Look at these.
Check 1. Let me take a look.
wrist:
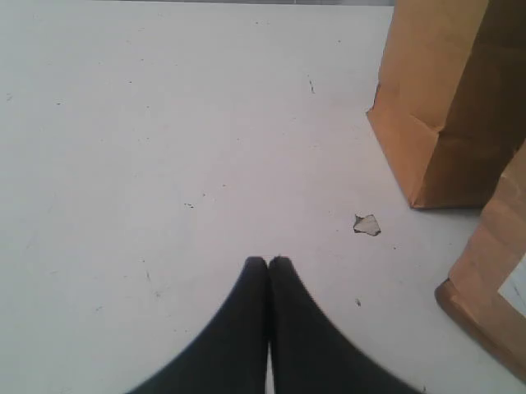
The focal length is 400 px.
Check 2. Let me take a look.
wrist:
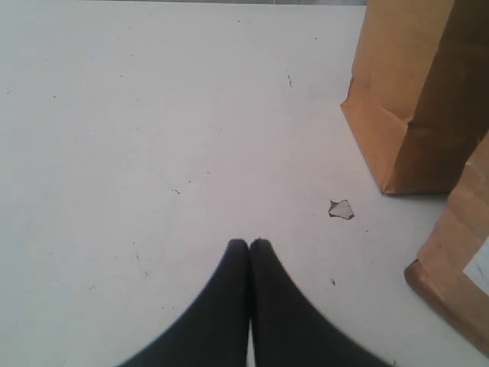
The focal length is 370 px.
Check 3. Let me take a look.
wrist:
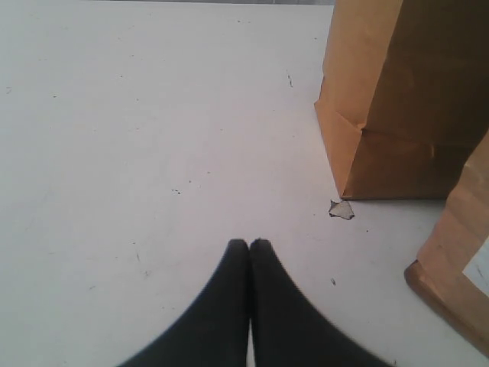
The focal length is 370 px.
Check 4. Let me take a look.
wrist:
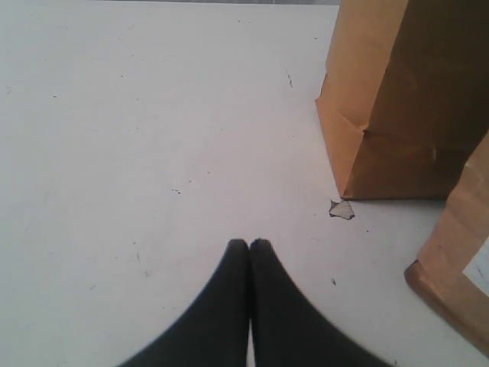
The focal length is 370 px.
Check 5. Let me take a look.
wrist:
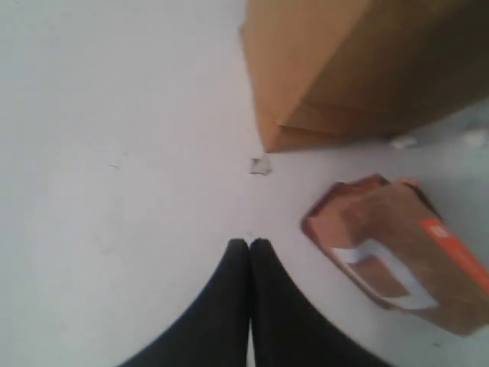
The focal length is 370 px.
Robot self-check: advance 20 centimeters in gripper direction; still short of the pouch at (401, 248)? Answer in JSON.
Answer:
{"value": false}
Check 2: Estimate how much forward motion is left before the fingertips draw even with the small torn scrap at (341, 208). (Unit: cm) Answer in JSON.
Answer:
{"value_cm": 18.0}
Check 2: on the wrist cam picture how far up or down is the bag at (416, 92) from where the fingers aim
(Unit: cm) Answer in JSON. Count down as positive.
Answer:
{"down_cm": -3.0}
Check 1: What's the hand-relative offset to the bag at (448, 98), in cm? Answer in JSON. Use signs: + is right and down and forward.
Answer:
{"right_cm": 11.2, "down_cm": -3.0, "forward_cm": 15.0}
